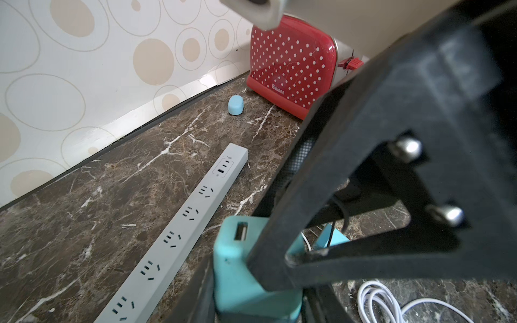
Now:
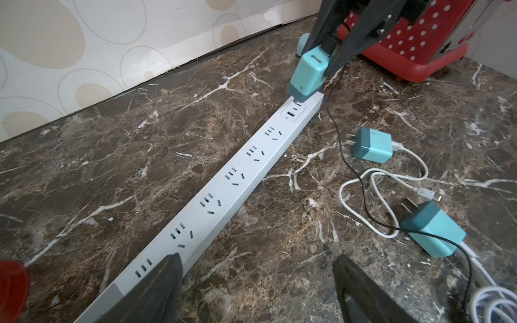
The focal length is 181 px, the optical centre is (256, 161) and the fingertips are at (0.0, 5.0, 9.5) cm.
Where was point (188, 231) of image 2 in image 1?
[130, 302]
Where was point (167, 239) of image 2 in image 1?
[109, 315]
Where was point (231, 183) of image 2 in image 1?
[169, 246]
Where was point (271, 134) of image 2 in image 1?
[204, 192]
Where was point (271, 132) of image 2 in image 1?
[204, 190]
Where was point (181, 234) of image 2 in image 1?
[122, 307]
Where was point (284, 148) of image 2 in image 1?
[219, 201]
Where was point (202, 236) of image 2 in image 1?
[143, 303]
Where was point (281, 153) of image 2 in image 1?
[216, 206]
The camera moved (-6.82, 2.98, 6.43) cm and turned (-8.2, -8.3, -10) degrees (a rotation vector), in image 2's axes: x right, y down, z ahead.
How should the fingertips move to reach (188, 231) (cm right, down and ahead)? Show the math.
In image 1: (130, 302)
Lens distortion: small
Corrected for the turn = (130, 302) rotated by (8.2, 8.3, 10) degrees = (157, 238)
Parallax in x = 157 - 188 = -31 px
Pixels from centre = 157 - 256 = -99 px
Depth = (focal length · move right - pixels from centre · move ahead) / parallax = (181 · (-6.82) - (-99) · 6.43) / (-31) = (-1234.42 - (-636.57)) / (-31) = -597.85 / (-31) = 19.3 cm
Right of the camera ≈ -7.2 cm
Down from the camera ≈ 7.0 cm
Offset = (right, down, depth) - fingertips = (-7.2, 7.0, 19.3) - (0.0, 5.0, 9.5) = (-7.2, 2.0, 9.8) cm
Between the fingers? no
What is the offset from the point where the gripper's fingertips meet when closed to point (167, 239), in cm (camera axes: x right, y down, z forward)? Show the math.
In image 1: (109, 315)
Lens distortion: small
Corrected for the turn = (109, 315) rotated by (8.2, 8.3, 10) degrees = (141, 243)
Parallax in x = 141 - 167 = -26 px
Pixels from centre = 141 - 256 = -115 px
Depth = (focal length · move right - pixels from centre · move ahead) / parallax = (181 · (-6.82) - (-115) · 6.43) / (-26) = (-1234.42 - (-739.45)) / (-26) = -494.97 / (-26) = 19.0 cm
Right of the camera ≈ -9.3 cm
Down from the camera ≈ 7.7 cm
Offset = (right, down, depth) - fingertips = (-9.3, 7.7, 19.0) - (0.0, 5.0, 9.5) = (-9.3, 2.7, 9.5) cm
Between the fingers? no
